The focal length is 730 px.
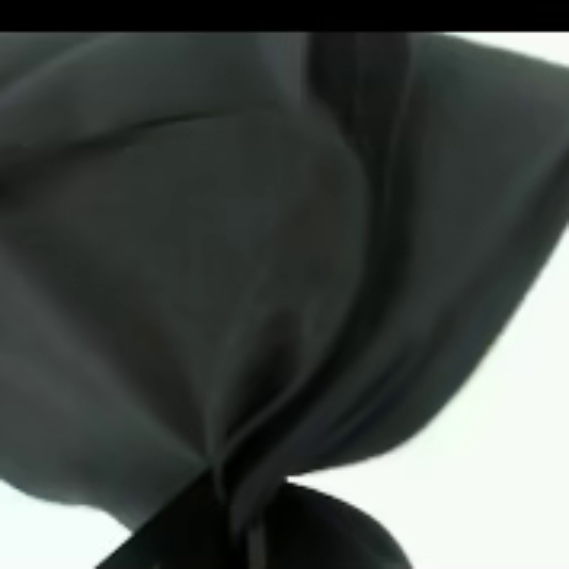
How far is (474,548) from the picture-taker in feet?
0.704

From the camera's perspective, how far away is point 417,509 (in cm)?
21.0

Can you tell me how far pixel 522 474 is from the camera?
0.654 feet

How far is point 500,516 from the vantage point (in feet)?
0.679

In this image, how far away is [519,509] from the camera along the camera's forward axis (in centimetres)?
20.3
